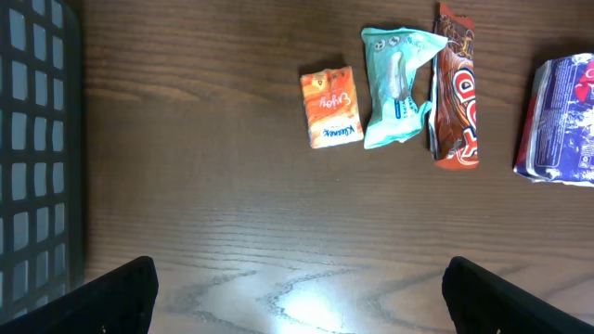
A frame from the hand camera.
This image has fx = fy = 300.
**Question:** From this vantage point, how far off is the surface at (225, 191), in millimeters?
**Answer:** 322 millimeters.

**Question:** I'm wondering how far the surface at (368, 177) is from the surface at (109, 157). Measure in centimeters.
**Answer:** 27.7 centimeters.

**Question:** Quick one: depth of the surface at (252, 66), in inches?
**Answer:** 12.6 inches.

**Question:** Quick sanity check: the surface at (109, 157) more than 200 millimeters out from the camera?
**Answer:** Yes.

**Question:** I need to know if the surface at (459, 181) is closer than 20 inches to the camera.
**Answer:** Yes.

